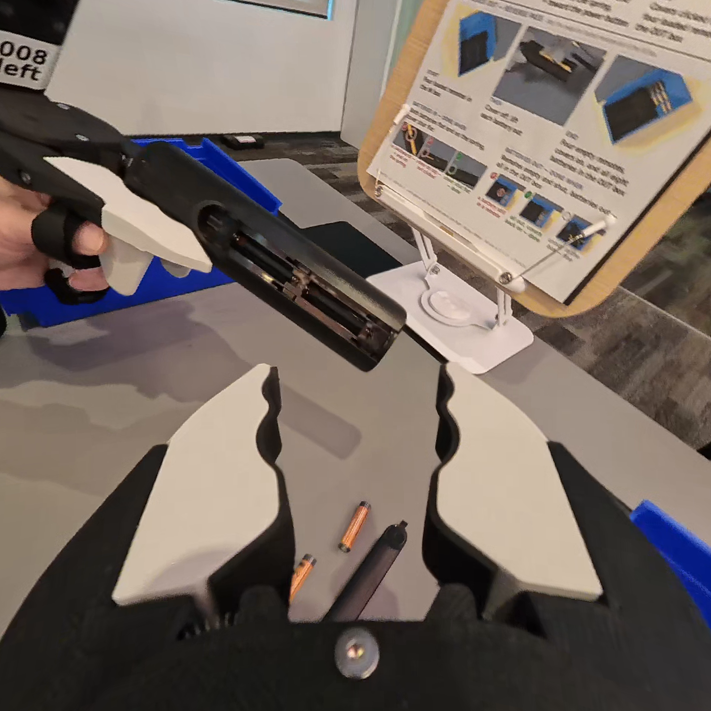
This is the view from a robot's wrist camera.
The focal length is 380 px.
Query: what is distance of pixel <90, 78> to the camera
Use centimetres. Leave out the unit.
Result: 234.5
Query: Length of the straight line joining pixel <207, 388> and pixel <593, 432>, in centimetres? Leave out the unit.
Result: 43.5
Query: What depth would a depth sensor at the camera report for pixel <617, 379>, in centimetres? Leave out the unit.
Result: 171.5
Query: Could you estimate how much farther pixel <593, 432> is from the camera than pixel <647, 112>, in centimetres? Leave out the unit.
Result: 12.4
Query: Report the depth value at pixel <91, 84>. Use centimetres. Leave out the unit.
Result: 236.0
